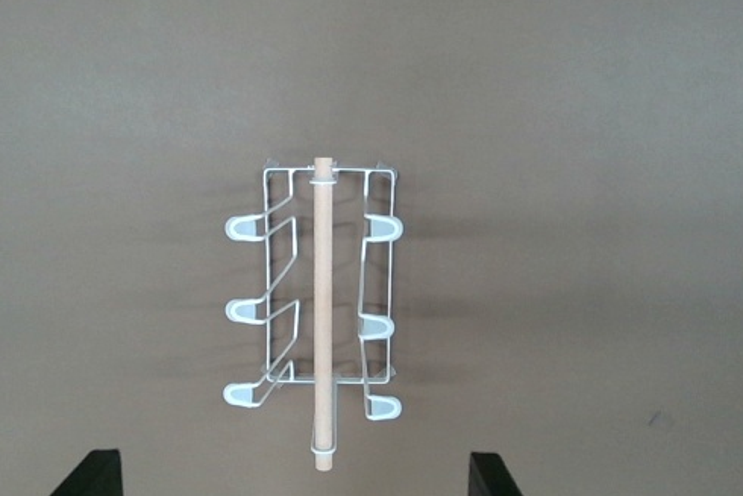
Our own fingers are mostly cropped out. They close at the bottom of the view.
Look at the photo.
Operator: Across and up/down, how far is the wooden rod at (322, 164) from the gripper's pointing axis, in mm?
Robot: It's 2 mm to the right and 112 mm up.
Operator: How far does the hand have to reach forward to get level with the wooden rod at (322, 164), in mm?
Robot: Still 275 mm.
